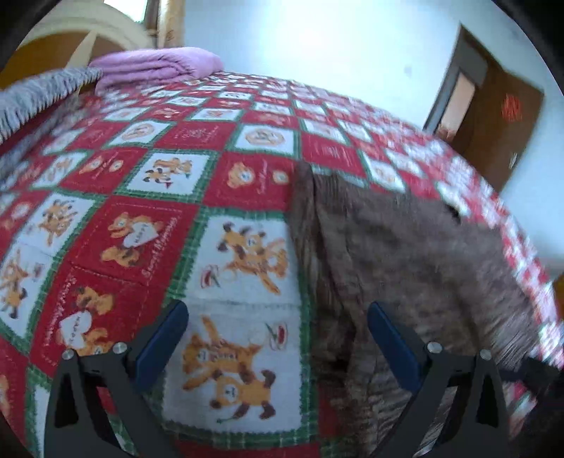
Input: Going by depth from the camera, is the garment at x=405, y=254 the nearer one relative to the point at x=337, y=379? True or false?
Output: False
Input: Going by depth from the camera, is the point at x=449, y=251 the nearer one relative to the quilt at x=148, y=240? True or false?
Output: False
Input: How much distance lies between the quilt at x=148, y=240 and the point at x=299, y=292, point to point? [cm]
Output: 11.4
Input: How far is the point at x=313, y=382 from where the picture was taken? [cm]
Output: 9.9
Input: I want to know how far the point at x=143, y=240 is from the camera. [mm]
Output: 137
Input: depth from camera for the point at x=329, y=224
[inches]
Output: 6.9
